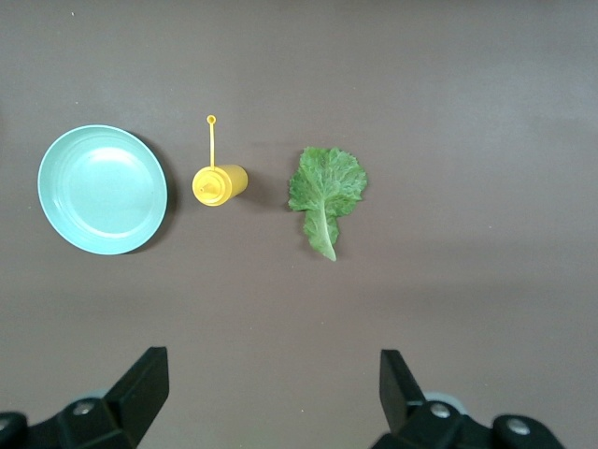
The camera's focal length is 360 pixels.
> Need depth of the surface at (35, 212) from the camera. Give it in metres. A rough figure will do.
0.58
> Where along the depth axis is the surface at (373, 398), counting from the camera in metres? A rough figure will do.
0.63
> Please tell me the depth of the surface at (241, 99) as seen from the camera. Give it in metres. A rough figure will do.
0.55
> Depth to the surface at (341, 305), please. Give it in metres. A rough figure will do.
0.60
> how far away is the surface at (360, 127) from the surface at (241, 99)
Give it in metres. A rough figure will do.
0.19
> What's the spatial distance between the surface at (151, 166) and the surface at (373, 398) in metres? A rough figure will do.
0.54
> If I'm looking through this camera, how far away is the surface at (553, 266) in metres? A rough figure will do.
0.59
> The surface at (151, 166) is less than 0.7 m from camera, true?
yes
